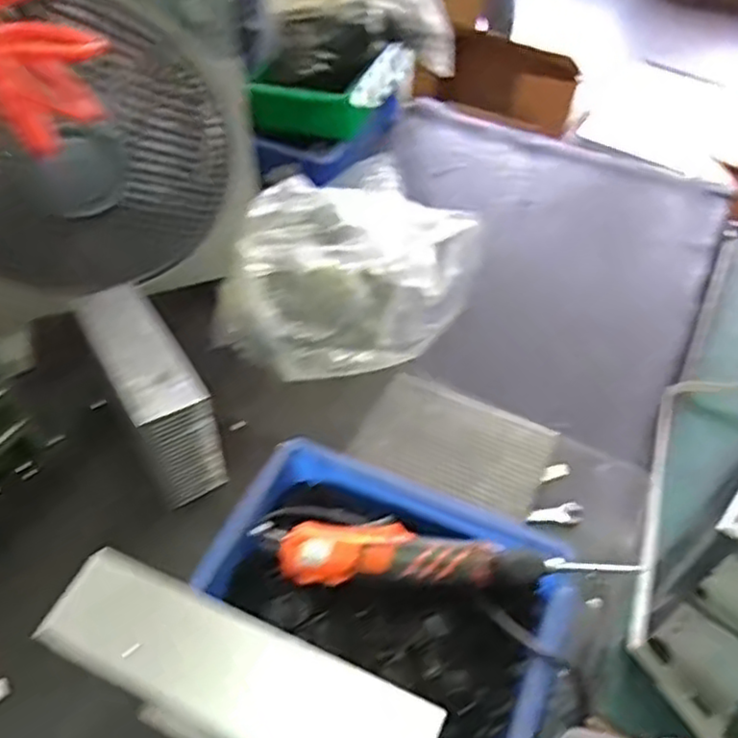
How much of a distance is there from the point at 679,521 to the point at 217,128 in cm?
62.6

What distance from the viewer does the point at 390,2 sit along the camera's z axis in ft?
3.182

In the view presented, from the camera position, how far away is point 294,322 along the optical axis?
82.0 cm

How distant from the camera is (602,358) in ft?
3.008

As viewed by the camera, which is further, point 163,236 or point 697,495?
point 163,236

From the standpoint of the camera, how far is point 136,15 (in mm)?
663

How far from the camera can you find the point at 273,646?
0.407 meters

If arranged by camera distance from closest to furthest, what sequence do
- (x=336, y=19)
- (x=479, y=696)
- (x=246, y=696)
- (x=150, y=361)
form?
(x=246, y=696)
(x=479, y=696)
(x=150, y=361)
(x=336, y=19)

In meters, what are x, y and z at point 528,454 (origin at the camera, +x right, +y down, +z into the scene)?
(0.167, 0.089, 0.720)

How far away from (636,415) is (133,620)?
70.0 centimetres

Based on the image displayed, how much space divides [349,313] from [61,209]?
33.7 cm

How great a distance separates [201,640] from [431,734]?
14.5 centimetres

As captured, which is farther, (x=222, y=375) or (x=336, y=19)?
(x=336, y=19)

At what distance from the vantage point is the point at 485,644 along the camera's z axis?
0.627m

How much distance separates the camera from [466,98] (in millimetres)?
1865

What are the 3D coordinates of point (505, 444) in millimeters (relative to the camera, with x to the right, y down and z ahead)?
(145, 80, 726)

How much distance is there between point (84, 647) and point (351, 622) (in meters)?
0.263

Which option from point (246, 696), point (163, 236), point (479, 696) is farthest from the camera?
point (163, 236)

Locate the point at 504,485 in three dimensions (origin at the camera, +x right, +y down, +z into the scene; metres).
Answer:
(0.138, 0.120, 0.704)

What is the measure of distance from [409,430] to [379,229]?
0.247 meters

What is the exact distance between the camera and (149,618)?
42.0cm

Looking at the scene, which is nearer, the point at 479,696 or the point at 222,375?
the point at 479,696

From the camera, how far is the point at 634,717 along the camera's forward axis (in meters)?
0.598
